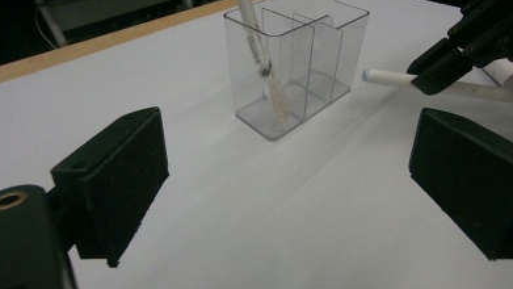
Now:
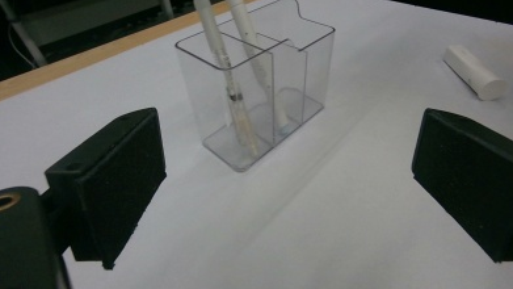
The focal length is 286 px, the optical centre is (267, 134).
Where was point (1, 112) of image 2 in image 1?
[47, 78]
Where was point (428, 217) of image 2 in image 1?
hidden
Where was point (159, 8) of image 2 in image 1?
[179, 1]
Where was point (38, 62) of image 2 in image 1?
[60, 44]
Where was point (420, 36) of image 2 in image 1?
[444, 31]
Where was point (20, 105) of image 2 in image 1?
[63, 73]
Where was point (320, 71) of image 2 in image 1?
[352, 52]
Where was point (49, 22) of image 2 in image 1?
[74, 8]
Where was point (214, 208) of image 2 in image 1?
[248, 170]
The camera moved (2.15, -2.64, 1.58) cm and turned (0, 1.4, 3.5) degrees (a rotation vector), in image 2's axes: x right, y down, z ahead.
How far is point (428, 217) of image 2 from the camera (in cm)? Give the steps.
Match in image 1: hidden, so can't triangulate
Depth by eye ≈ 21.0 cm
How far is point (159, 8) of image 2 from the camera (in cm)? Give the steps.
Match in image 1: (179, 1)
Lens distortion: small
With the camera's turn undone = (179, 1) rotated by (0, -1.4, -3.5) degrees = (163, 6)
Disparity in x = 163 - 159 = 4 px, too small to triangulate
Depth by eye ≈ 179.4 cm
